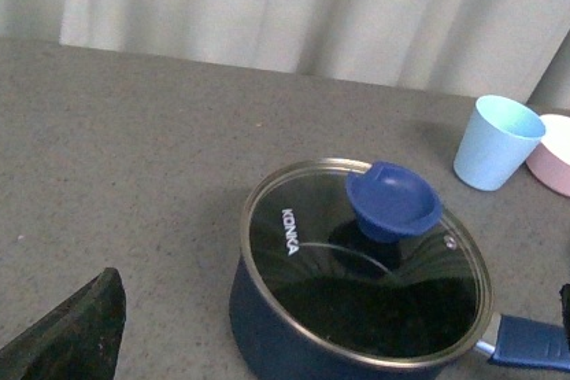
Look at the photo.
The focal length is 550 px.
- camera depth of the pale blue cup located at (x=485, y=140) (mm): 556
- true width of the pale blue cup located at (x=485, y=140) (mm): 65
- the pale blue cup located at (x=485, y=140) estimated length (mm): 103
